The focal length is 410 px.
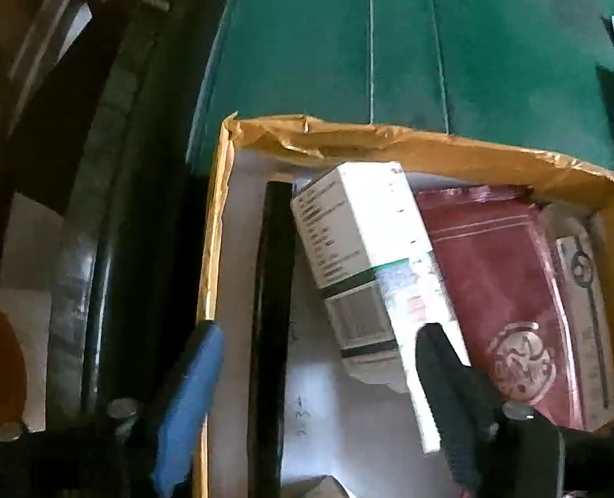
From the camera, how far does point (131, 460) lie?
67 mm

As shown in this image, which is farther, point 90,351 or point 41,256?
point 41,256

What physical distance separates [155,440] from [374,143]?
0.132m

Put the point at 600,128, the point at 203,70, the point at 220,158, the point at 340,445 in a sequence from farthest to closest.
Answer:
1. the point at 600,128
2. the point at 203,70
3. the point at 340,445
4. the point at 220,158

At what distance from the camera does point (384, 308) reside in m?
0.141

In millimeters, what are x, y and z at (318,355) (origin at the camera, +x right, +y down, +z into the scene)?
(5, 45, 170)

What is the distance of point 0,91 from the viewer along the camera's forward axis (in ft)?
2.482

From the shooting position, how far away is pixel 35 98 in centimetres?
47.1

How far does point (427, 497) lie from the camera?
16.0 cm

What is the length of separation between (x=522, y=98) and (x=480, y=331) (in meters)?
0.164

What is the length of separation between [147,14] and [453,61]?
7.47 inches

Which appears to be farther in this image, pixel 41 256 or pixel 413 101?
pixel 41 256

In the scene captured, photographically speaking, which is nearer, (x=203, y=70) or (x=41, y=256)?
(x=203, y=70)

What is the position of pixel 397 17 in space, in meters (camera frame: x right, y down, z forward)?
(0.057, -0.148, 0.227)

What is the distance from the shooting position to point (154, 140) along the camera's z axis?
0.581 ft

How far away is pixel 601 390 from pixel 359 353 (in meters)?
0.142

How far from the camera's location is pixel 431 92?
0.709ft

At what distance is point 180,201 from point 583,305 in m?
0.206

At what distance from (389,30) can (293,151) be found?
127mm

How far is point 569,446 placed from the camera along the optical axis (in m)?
0.066

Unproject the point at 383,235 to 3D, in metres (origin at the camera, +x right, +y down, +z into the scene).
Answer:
(0.028, -0.005, 0.148)

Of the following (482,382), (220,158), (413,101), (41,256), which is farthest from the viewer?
(41,256)

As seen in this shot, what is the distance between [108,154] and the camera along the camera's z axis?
17.6 cm
